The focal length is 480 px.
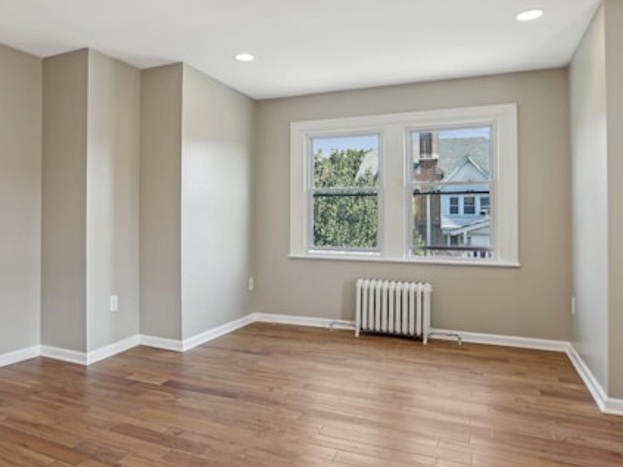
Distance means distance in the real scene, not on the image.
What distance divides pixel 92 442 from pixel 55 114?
258cm

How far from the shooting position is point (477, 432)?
2.71 m

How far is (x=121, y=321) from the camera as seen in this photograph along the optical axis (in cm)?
394

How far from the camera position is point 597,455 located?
99.0 inches

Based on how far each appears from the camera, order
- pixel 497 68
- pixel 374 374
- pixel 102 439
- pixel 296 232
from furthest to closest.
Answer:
pixel 296 232 > pixel 497 68 > pixel 374 374 > pixel 102 439

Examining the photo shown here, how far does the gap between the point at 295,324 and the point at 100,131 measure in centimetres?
277

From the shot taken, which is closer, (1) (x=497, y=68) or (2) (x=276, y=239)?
(1) (x=497, y=68)

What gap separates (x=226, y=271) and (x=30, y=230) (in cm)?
183

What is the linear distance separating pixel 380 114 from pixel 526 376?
8.62 feet

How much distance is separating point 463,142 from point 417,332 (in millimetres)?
1829

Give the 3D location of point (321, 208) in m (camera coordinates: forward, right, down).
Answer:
(5.21, 0.09, -0.27)

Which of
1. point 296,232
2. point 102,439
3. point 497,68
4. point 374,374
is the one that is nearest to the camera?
point 102,439

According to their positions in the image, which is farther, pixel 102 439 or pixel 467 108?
pixel 467 108

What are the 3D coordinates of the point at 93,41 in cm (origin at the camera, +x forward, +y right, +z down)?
(339, -162, -142)

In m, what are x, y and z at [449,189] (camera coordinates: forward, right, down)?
(4.78, 1.29, -0.42)

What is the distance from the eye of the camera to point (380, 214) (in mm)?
4969

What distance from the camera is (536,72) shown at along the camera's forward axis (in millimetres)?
4460

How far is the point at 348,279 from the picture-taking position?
503cm

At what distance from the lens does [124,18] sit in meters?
3.00

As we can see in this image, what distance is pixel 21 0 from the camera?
2.66m

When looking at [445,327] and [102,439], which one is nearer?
[102,439]

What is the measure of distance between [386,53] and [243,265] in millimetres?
2513

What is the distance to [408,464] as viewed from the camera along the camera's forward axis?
2.31 m
